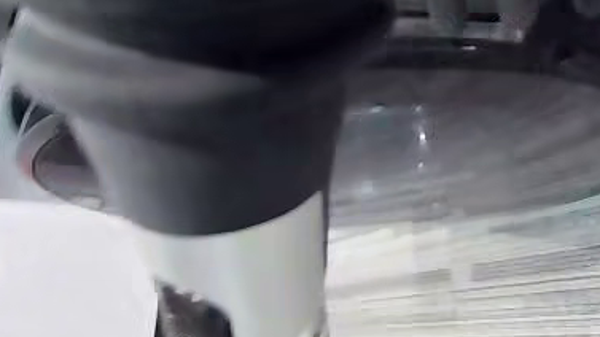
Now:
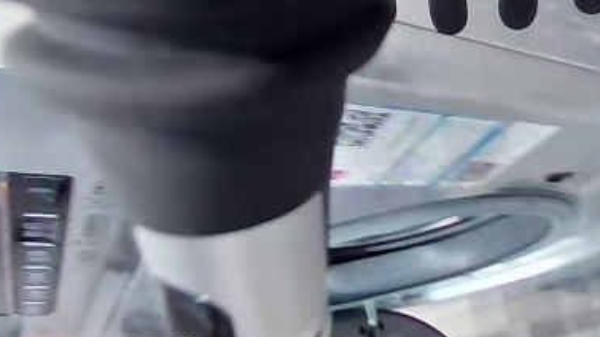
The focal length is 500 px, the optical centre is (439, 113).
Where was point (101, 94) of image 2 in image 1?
on the gripper
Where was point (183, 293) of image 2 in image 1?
on the gripper
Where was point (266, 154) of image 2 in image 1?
on the gripper
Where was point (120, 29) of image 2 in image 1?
on the gripper
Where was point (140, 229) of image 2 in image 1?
on the gripper
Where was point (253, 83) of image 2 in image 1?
on the gripper
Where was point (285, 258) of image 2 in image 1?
on the gripper
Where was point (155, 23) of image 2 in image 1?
on the gripper
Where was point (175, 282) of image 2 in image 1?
on the gripper
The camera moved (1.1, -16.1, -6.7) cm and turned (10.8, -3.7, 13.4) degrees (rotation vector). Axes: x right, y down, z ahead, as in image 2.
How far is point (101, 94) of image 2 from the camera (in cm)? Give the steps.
Same point in image 1: it moves with the camera, so can't triangulate
Depth by eye: about 5.9 cm
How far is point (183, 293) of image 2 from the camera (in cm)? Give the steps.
Same point in image 1: it moves with the camera, so can't triangulate
Depth by eye: about 7.9 cm
